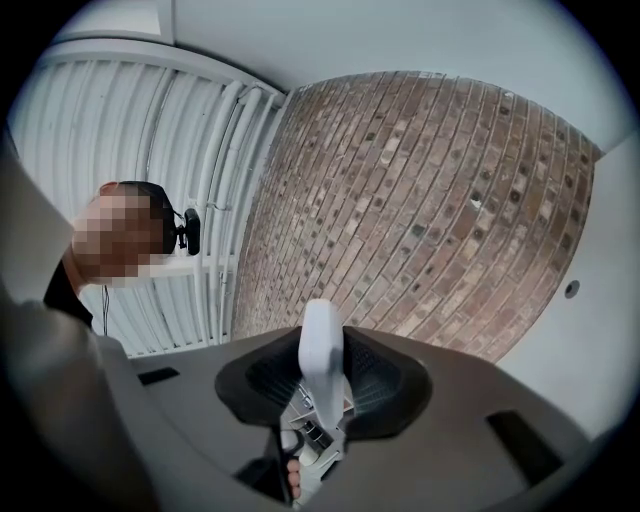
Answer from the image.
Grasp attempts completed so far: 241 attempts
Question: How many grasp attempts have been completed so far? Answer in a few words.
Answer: 241 attempts

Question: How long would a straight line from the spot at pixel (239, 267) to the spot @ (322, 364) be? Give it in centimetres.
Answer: 172.4

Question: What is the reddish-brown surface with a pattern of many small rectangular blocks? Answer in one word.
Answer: Wall

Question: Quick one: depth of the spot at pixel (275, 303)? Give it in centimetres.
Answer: 104.0

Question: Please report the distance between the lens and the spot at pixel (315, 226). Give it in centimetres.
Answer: 75.3

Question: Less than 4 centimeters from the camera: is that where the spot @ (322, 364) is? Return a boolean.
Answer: false

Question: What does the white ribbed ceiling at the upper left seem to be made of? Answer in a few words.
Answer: Corrugated metal

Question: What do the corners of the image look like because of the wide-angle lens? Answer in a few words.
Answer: Dark and rounded off

